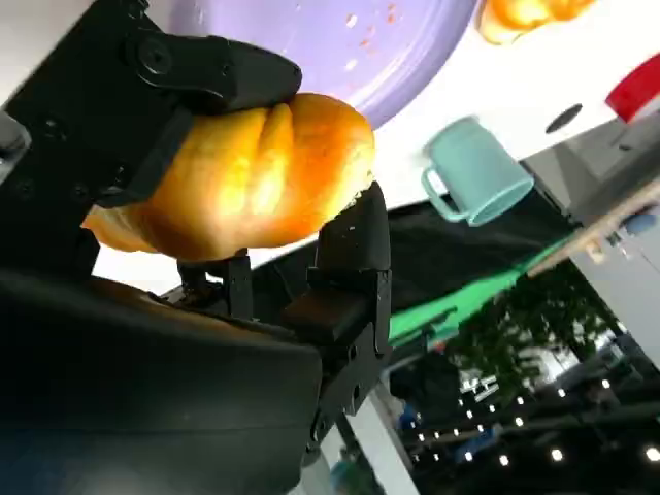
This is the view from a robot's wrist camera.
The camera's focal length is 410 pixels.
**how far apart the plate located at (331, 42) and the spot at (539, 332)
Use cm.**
~355.3 cm

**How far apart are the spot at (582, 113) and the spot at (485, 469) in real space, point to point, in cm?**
~435.6 cm

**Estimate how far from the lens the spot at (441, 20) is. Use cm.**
~26.3 cm

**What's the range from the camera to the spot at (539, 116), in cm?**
~51.0 cm

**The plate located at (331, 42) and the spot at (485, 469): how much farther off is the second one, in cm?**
~377.0 cm

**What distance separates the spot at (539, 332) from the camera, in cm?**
~326.7 cm

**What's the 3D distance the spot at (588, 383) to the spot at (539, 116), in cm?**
~424.3 cm

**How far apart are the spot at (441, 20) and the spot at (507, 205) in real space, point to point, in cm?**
~24.4 cm

